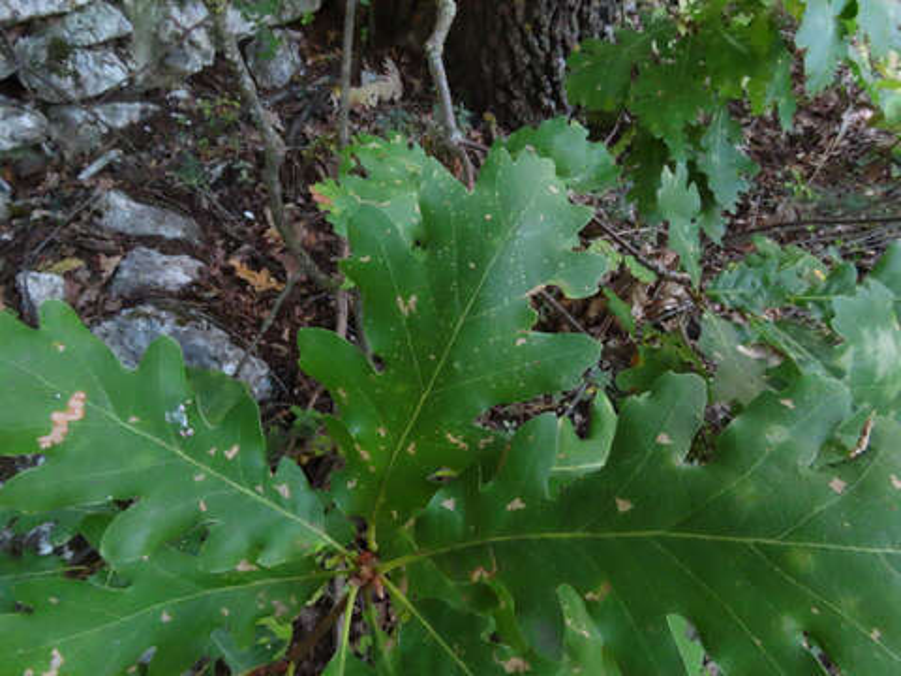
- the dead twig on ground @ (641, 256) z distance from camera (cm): 65.8
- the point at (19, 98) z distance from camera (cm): 98.2
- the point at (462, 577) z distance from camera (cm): 39.2
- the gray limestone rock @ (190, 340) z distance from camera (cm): 84.1
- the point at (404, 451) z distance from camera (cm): 40.7
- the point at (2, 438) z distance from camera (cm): 36.8
